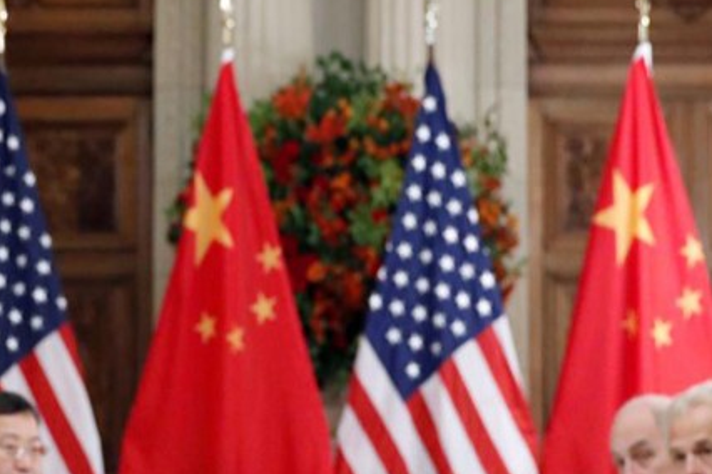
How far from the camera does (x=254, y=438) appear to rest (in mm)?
8341

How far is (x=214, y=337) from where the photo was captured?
8.42 m

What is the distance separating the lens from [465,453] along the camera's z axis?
8.24 metres

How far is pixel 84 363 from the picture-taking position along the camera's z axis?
9421 mm

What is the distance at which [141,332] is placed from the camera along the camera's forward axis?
30.8ft

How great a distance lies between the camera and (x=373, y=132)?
857 centimetres

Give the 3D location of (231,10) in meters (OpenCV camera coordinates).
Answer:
(-0.53, -0.96, 8.93)

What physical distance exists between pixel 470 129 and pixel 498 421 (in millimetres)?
1314

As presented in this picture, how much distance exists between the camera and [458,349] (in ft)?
27.4

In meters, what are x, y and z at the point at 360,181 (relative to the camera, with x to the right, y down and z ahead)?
(0.02, -0.23, 8.70)

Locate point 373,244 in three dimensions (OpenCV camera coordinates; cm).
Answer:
(7, 3, 860)

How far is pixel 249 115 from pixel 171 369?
3.66 feet

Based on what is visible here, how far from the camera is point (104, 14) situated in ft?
31.5

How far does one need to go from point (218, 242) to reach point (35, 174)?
1453 millimetres

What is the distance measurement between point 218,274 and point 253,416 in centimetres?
59

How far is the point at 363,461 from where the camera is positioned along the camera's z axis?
8284 mm

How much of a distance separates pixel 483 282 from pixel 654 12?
1951 mm

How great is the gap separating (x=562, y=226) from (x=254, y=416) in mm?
1971
